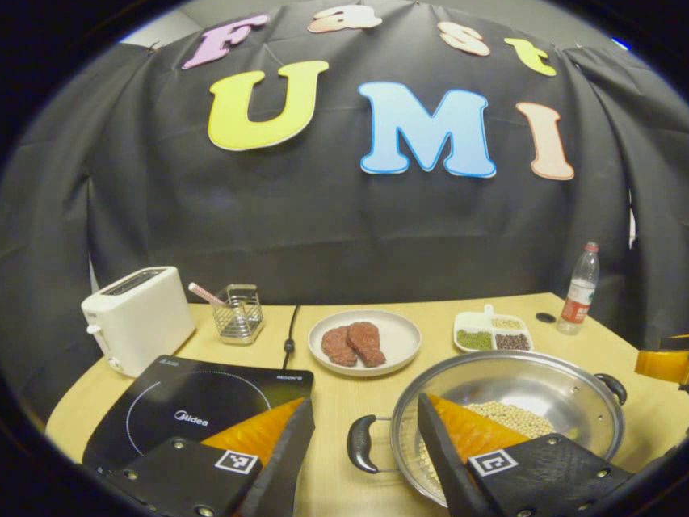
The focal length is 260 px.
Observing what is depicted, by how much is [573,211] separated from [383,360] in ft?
2.623

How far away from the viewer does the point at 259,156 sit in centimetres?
59.4

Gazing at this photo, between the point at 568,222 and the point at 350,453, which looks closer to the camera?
the point at 350,453

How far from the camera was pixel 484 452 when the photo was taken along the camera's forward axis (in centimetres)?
6.5

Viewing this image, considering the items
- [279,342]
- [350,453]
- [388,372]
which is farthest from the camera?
[279,342]

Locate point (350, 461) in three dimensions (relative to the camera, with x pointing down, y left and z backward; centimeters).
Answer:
(27.0, 0.0, -21.4)

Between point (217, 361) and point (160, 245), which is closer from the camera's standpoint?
point (217, 361)

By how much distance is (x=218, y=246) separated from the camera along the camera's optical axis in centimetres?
65.1

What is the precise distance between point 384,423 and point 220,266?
601 millimetres

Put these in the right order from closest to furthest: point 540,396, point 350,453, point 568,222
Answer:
point 350,453 → point 540,396 → point 568,222

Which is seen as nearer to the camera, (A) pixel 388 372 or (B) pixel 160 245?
(A) pixel 388 372

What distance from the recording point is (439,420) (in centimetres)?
10.1

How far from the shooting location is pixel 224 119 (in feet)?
1.826

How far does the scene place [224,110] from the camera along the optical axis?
549mm

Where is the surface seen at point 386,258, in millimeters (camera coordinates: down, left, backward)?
(1, -108, -657)

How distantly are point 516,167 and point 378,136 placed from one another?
0.408 meters

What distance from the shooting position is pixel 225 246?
65.2cm

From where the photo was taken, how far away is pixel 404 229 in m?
0.638

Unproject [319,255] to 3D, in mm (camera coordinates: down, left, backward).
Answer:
(-9, 65, -661)

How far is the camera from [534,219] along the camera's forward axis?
604mm

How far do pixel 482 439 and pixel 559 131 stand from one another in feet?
3.249

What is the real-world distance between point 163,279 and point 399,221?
567 mm

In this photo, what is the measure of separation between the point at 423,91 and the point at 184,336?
3.022 ft
